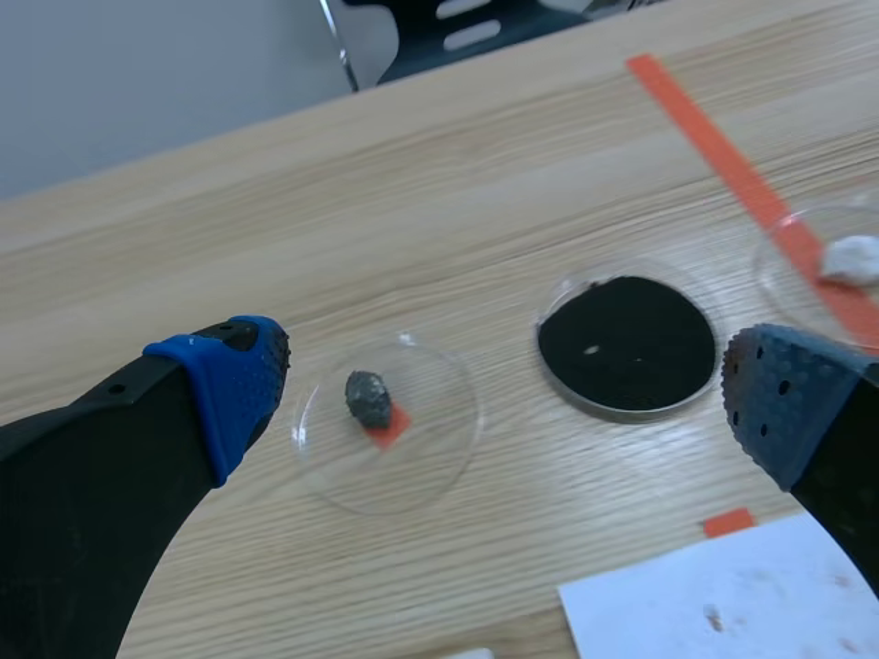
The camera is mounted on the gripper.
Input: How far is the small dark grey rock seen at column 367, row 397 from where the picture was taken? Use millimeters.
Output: Approximately 253 millimeters
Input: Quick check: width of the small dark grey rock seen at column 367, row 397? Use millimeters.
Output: Approximately 21 millimeters
